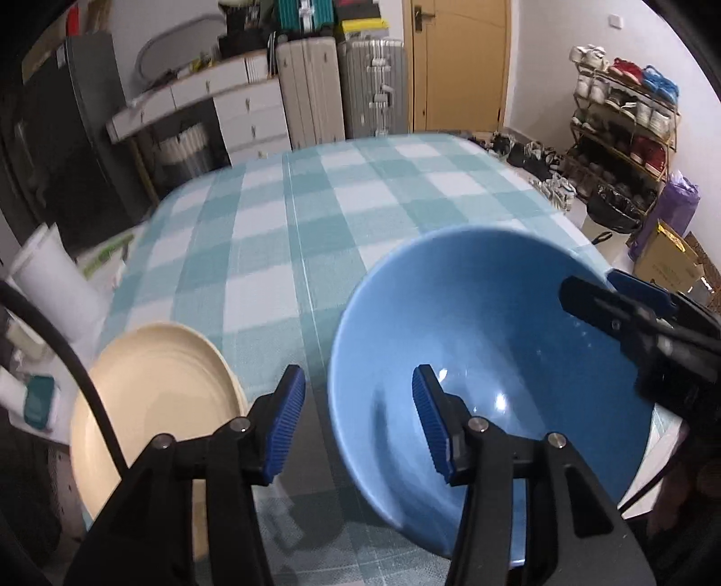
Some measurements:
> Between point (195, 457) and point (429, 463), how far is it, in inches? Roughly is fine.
The actual distance between point (429, 463) and point (195, 457) is close to 5 in.
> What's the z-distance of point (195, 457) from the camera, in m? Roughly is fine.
Measured from the camera, point (195, 457) is 0.06 m away.
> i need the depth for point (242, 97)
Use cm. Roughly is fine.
In camera coordinates, point (242, 97) has a depth of 103 cm.
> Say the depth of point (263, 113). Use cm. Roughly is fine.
Along the camera's viewing axis, point (263, 113) is 113 cm out.
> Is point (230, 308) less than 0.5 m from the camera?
yes
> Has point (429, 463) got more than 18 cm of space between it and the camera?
no
